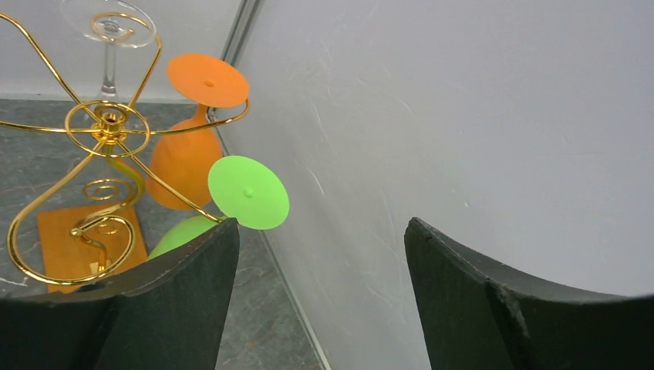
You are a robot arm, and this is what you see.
> Is distance camera to point (448,338) smaller than 2 inches? Return a boolean.
False
> Estimate the distance from the camera to point (614,291). Roughly is fine. Don't use digits.
Twelve inches.
> What's the depth of point (463,294) in this frame? Roughly is fine. Don't use digits.
Three inches.
> Next, the distance between point (614,291) and point (448,338). Roughly is fine. Don't use digits.
Twelve inches.
> Point (266,259) is how far from the camera? Roughly is fine. Don't use digits.
Twenty-five inches.
> Looking at this photo, what's the depth of point (520,166)? Roughly is fine. Don't use digits.
Thirteen inches.
> Which has the larger distance to the camera, point (424,302) or point (246,234)?
Point (246,234).
> what's the real distance point (424,302) to point (266,259)
Roughly is fine. Don't use digits.
Twenty-one inches.
